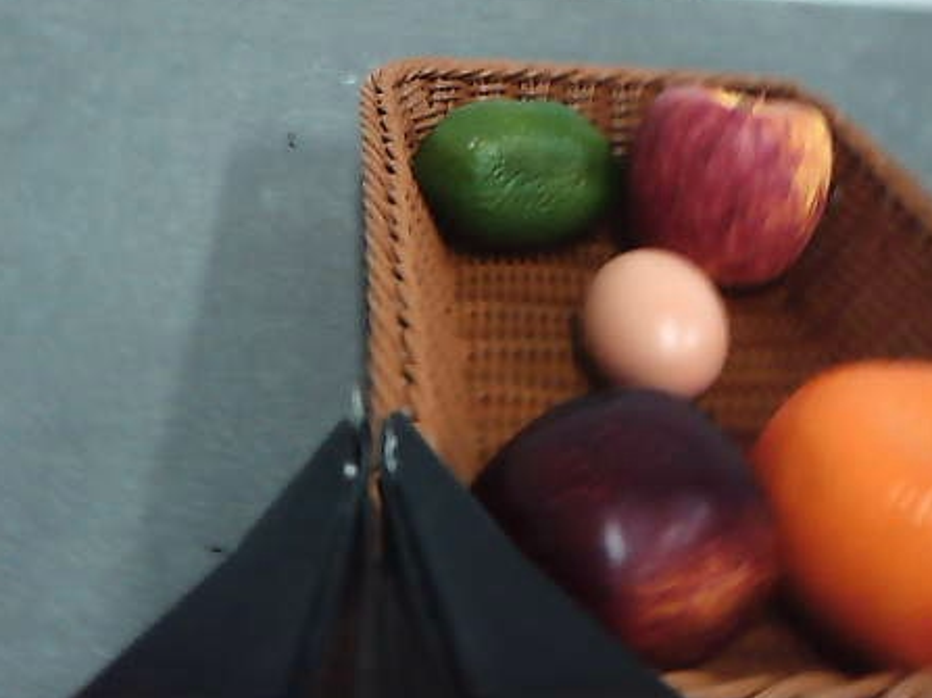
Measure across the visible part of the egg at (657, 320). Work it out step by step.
Real size: about 4.7 cm
Edge pixels: (579, 306), (731, 335)
Size in the image = sqrt((731 - 579)^2 + (335 - 306)^2) = 155 px
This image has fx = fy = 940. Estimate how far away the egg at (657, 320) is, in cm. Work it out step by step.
Depth = focal length * real size / size in the image = 940 * 4.7 / 155 = 28.5 cm
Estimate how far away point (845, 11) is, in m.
0.733
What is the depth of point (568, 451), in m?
0.206
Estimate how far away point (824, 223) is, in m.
0.360
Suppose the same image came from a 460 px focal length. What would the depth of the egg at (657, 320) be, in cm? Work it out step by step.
Depth = focal length * real size / size in the image = 460 * 4.7 / 155 = 13.9 cm
